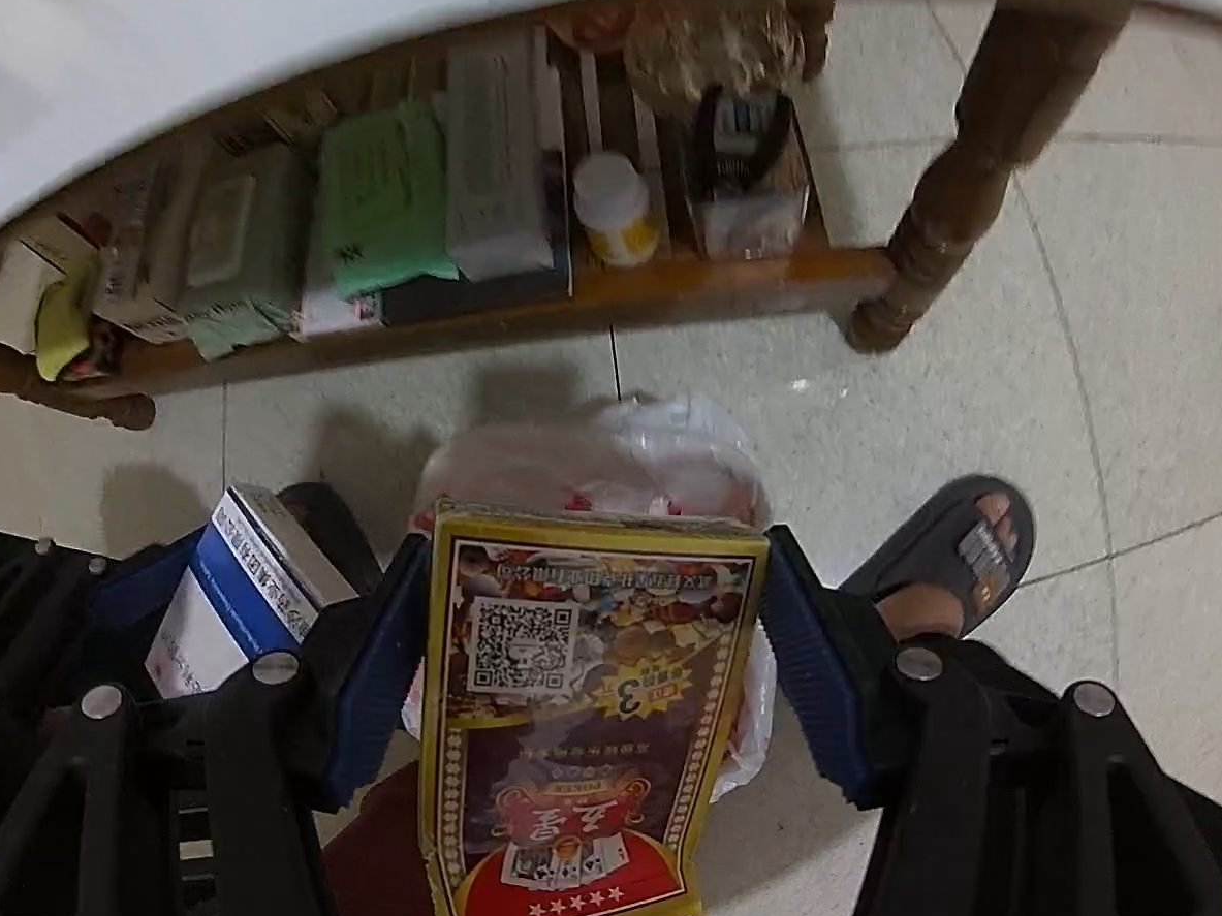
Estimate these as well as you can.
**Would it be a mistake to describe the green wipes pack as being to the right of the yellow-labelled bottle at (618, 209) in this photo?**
yes

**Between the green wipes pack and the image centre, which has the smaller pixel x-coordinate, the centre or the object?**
the object

